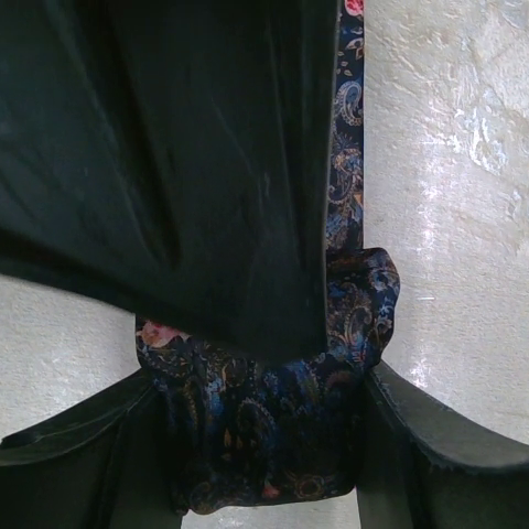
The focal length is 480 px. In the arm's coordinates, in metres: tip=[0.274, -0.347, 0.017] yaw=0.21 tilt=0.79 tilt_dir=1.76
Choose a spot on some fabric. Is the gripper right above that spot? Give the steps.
Fabric: at (262, 421)
Where the gripper would land: (273, 344)
Offset right in the image ≈ -0.002 m
Offset up in the image ≈ -0.010 m
Image right, in the arm's axes = (cos(yaw), sin(yaw)) = (cos(0.21), sin(0.21)) = (0.978, 0.208)
Image up, in the arm's axes = (-sin(yaw), cos(yaw)) = (-0.208, 0.978)
Move = offset right × image right + offset up × image up = -0.002 × (0.978, 0.208) + (-0.010) × (-0.208, 0.978) = (0.000, -0.010) m
Goal = tip + move = (0.274, -0.347) + (0.000, -0.010) = (0.274, -0.357) m
Distance to move = √(0.000² + (-0.010)²) = 0.010 m
Lined up (within 0.02 m)? 0.010 < 0.02, so yes
